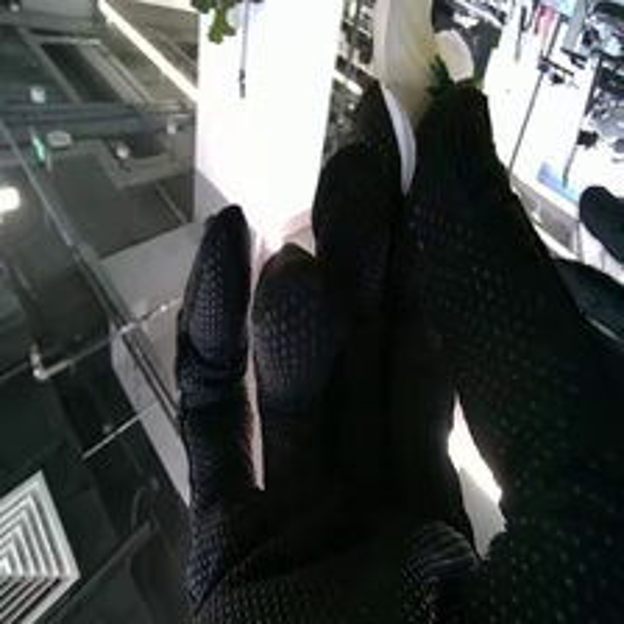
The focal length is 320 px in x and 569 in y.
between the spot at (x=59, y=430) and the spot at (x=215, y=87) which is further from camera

spot at (x=215, y=87)

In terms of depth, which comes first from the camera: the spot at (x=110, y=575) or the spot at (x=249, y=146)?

spot at (x=110, y=575)

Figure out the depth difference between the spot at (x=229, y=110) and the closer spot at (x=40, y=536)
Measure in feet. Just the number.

4.3

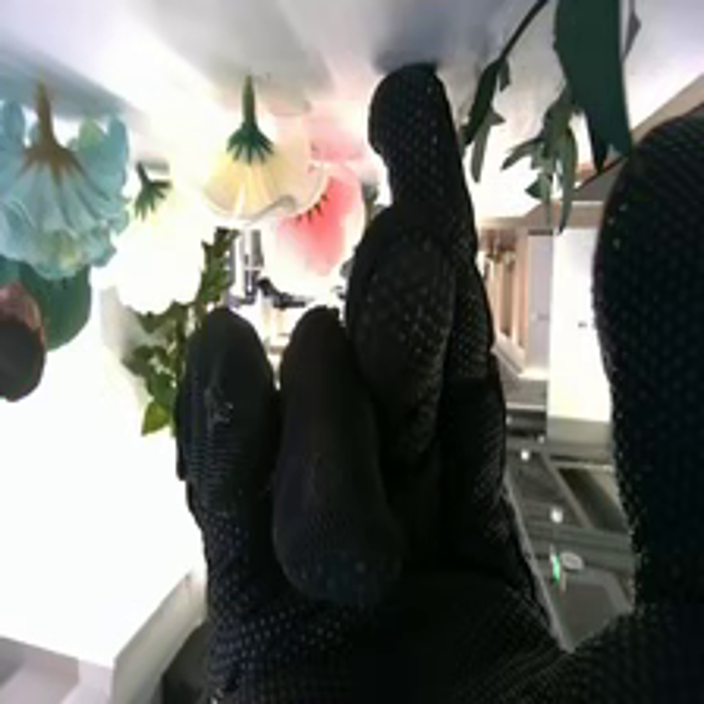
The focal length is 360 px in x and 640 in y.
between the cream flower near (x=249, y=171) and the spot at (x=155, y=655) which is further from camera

spot at (x=155, y=655)

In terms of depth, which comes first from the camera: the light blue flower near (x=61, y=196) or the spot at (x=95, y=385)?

light blue flower near (x=61, y=196)

